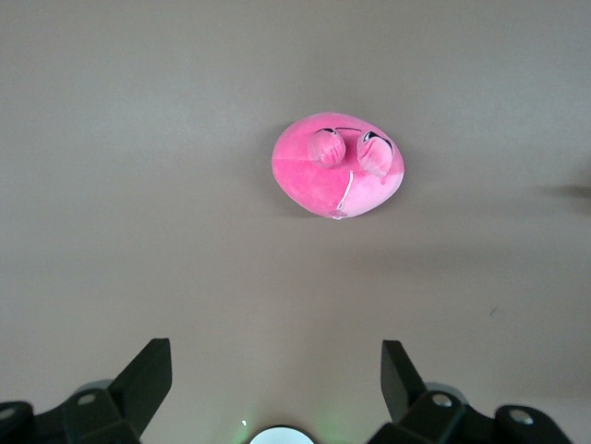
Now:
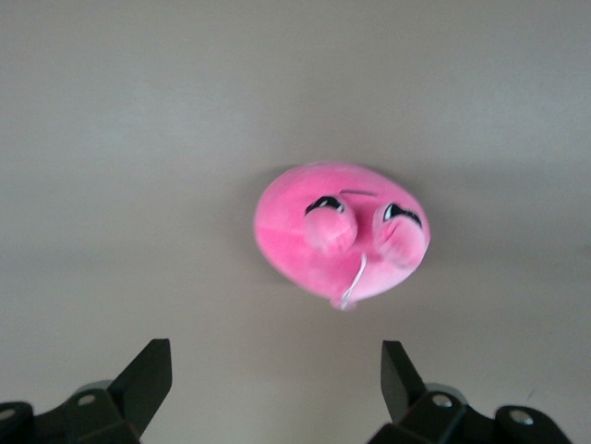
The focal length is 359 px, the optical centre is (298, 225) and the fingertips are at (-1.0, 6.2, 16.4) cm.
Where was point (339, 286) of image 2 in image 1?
[334, 199]
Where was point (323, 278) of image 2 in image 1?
[323, 194]
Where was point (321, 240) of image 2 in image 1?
[320, 152]
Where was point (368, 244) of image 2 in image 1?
[355, 164]
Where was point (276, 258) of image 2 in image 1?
[288, 183]
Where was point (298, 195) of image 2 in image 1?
[305, 132]
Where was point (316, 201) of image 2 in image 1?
[317, 130]
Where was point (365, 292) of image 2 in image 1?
[354, 206]
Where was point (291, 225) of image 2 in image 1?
[300, 153]
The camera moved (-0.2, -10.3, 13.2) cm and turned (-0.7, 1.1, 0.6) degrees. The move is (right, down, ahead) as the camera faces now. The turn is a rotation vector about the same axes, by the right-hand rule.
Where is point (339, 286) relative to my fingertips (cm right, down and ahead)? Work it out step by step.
In image 1: (334, 199)
Lens distortion: small
With the camera's turn undone = (334, 199) rotated by (0.7, -1.1, -0.6) degrees = (327, 194)
Shift in y = 194 - 286 = -92 px
Pixels from centre = 194 - 225 = -31 px
Depth = (focal length * move down - pixels from centre * move ahead) / shift = (359 * (-10.3) - (-31) * 13.2) / (-92) = (-3697.7 - (-409.2)) / (-92) = -3288.5 / (-92) = 35.7 cm
Right of the camera = (x - centre x) * depth / focal length = (339 - 298) * 35.7 / 359 = 4.1 cm
Down from the camera = (y - centre y) * depth / focal length = (286 - 225) * 35.7 / 359 = 6.1 cm
From the fingertips = (right, down, depth) - fingertips = (4.1, 6.1, 35.7) - (-1.0, 6.2, 16.4) = (5.1, -0.1, 19.3) cm
Would closing now pinch that exact spot? no
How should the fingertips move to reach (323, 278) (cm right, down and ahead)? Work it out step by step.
In image 1: (323, 194)
Lens distortion: small
With the camera's turn undone = (323, 194) rotated by (0.7, -1.1, -0.6) degrees = (316, 189)
Shift in y = 189 - 278 = -89 px
Pixels from centre = 189 - 225 = -36 px
Depth = (focal length * move down - pixels from centre * move ahead) / shift = (359 * (-10.3) - (-36) * 13.2) / (-89) = (-3697.7 - (-475.2)) / (-89) = -3222.5 / (-89) = 36.2 cm
Right of the camera = (x - centre x) * depth / focal length = (323 - 298) * 36.2 / 359 = 2.5 cm
Down from the camera = (y - centre y) * depth / focal length = (278 - 225) * 36.2 / 359 = 5.3 cm
From the fingertips = (right, down, depth) - fingertips = (2.5, 5.3, 36.2) - (-1.0, 6.2, 16.4) = (3.5, -0.9, 19.8) cm
Would closing now pinch that exact spot? no
